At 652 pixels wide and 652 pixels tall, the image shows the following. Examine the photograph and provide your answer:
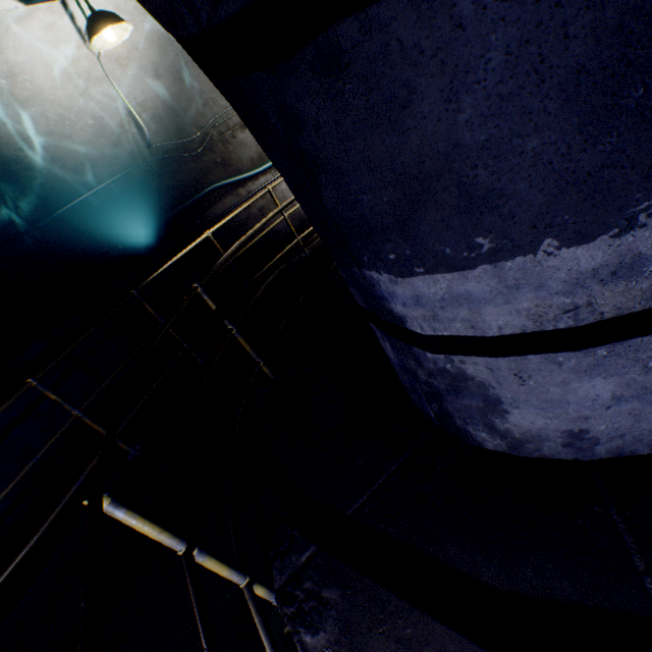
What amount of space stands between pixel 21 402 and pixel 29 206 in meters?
2.48

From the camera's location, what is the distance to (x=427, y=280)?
123 cm

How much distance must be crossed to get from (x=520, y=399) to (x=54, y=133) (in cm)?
574

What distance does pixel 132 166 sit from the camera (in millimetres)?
5086

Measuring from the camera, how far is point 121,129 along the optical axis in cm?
476

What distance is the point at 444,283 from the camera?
1205 mm

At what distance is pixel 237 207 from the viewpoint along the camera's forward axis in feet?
21.2

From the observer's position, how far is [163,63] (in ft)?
15.4

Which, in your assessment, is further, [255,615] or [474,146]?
[255,615]

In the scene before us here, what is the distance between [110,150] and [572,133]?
5858 mm

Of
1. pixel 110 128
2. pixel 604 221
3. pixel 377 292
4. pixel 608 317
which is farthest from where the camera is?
pixel 110 128

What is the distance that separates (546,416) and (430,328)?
0.70 metres

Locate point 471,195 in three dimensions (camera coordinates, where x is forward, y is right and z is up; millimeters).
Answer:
(939, 418, 377)

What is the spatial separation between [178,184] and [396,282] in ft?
18.6

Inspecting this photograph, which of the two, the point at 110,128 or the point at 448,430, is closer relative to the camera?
the point at 448,430

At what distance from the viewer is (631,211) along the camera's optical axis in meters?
0.88

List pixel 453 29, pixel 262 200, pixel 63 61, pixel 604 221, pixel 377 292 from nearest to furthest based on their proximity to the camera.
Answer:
pixel 453 29 < pixel 604 221 < pixel 377 292 < pixel 63 61 < pixel 262 200

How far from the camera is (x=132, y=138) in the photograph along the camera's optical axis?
4.93m

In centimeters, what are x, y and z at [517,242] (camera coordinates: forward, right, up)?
(100, 59, 26)

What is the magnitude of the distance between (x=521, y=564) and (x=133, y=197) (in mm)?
6278

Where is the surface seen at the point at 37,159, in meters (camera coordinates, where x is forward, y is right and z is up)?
(4.07, -3.61, 2.08)

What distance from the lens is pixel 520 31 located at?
2.22 ft

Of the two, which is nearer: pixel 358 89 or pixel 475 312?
pixel 358 89
